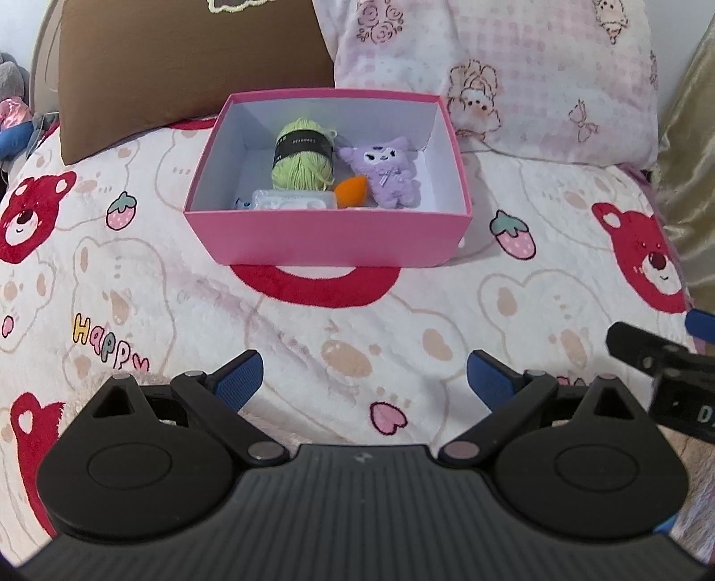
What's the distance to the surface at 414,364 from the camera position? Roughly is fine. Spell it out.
Thirty-four centimetres
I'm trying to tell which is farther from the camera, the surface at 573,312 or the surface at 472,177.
The surface at 472,177
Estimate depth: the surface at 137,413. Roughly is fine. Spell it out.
Six centimetres
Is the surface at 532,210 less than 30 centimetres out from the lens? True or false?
False
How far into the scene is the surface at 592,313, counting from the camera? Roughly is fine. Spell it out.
Thirty-seven centimetres
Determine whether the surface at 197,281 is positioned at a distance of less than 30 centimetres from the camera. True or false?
False
